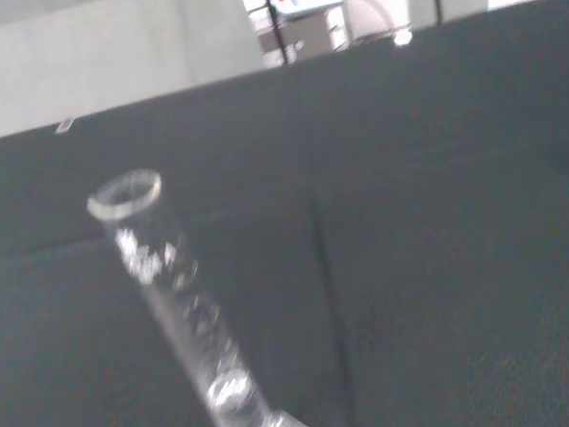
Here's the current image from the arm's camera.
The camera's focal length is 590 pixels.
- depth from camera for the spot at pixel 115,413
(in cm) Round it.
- 40 cm
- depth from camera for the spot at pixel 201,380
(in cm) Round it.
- 28 cm
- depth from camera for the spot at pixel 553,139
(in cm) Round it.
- 53 cm
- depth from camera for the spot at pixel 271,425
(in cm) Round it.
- 32 cm
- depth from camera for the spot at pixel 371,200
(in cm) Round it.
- 52 cm
